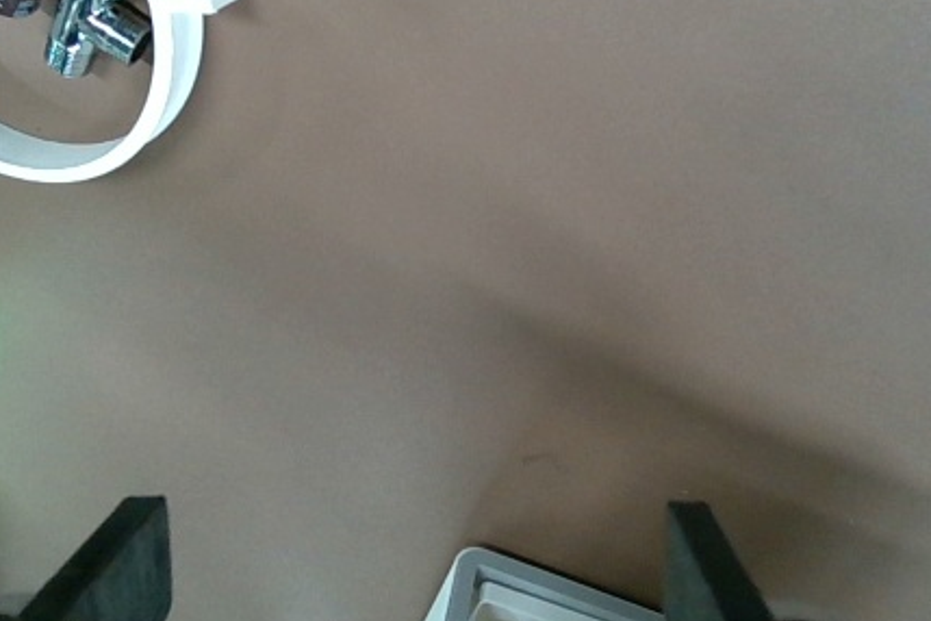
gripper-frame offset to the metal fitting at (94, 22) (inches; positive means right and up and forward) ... -5.4, +5.1, +7.0
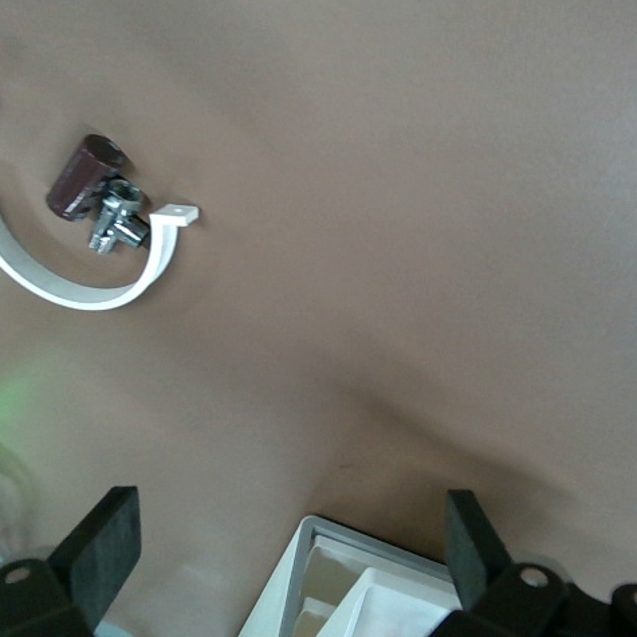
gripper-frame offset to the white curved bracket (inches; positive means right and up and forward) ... -9.1, +3.1, +10.3
